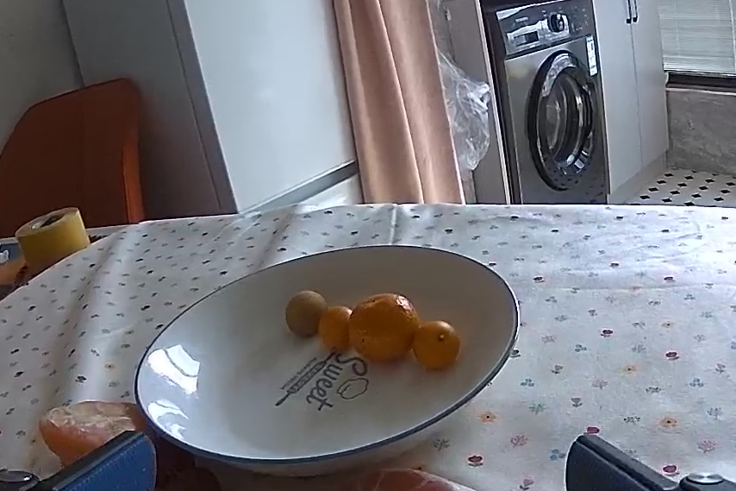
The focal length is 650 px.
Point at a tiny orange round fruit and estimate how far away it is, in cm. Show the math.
Pixel: (383, 323)
Opposite edges: (350, 336), (419, 319)
Size in the image = √((419 − 350)² + (336 − 319)²) = 71 px
Actual size ≈ 3.9 cm
Depth = focal length × actual size ÷ size in the image = 650 × 3.9 ÷ 71 = 35.7 cm
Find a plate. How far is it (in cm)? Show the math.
Pixel: (259, 397)
Opposite edges: (141, 407), (517, 315)
Size in the image = √((517 − 141)² + (407 − 315)²) = 387 px
Actual size ≈ 19.7 cm
Depth = focal length × actual size ÷ size in the image = 650 × 19.7 ÷ 387 = 33.1 cm
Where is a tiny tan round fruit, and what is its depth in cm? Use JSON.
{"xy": [307, 307], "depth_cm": 39.9}
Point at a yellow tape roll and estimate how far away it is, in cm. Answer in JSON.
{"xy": [59, 233], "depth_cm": 64.8}
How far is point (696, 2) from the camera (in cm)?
231.8
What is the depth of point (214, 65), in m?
1.096
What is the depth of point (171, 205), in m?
1.298
